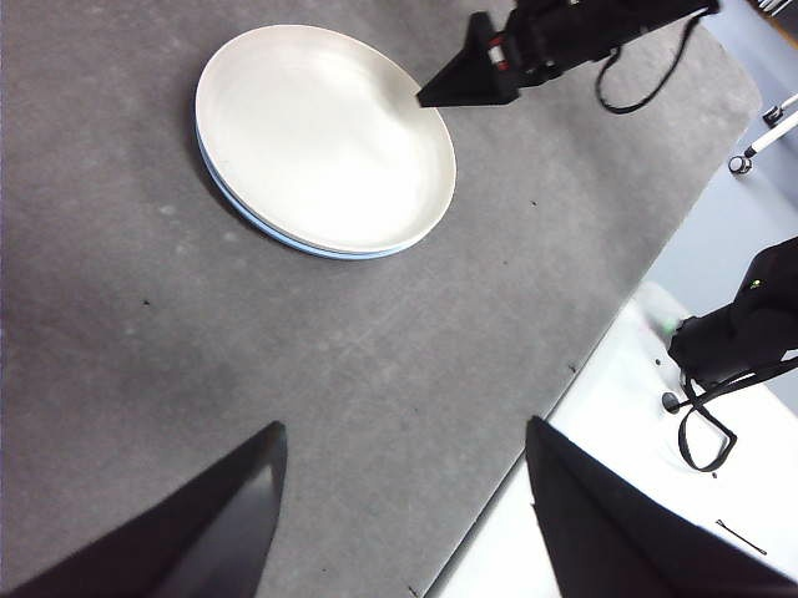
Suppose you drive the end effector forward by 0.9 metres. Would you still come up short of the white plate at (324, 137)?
No
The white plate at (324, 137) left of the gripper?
Yes
